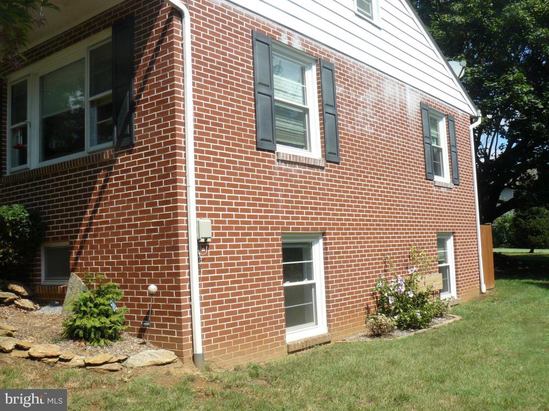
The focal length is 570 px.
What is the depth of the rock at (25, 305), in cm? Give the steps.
Endpoints: (14, 301), (37, 307)
Real span ≈ 30.0 cm
Span in the image = √((37 − 14)² + (307 − 301)²) = 24 px
Distance from the camera = focal length × real span ÷ span in the image = 570 × 30.0 ÷ 24 = 712.5 cm
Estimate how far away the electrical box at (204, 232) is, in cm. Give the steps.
Endpoints: (203, 218), (204, 242)
Real span ≈ 25.6 cm
Span in the image = √((204 − 203)² + (242 − 218)²) = 24 px
Distance from the camera = focal length × real span ÷ span in the image = 570 × 25.6 ÷ 24 = 608.0 cm
